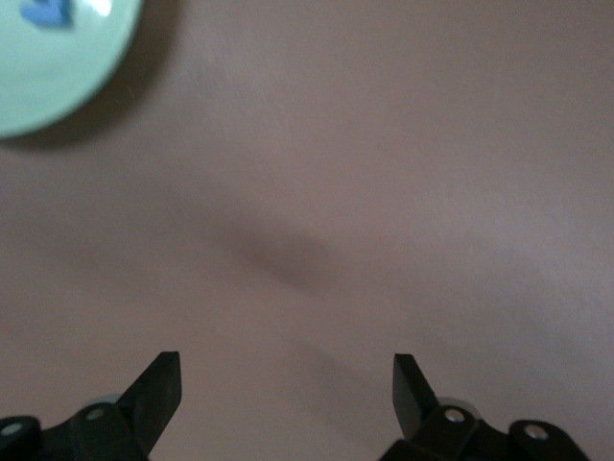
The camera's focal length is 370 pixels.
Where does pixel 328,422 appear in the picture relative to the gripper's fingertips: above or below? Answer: Below
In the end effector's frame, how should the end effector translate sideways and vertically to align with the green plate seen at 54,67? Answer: 0.140 meters to the left, 0.155 meters up
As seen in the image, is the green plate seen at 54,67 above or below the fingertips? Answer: Above
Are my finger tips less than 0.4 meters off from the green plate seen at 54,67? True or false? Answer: True
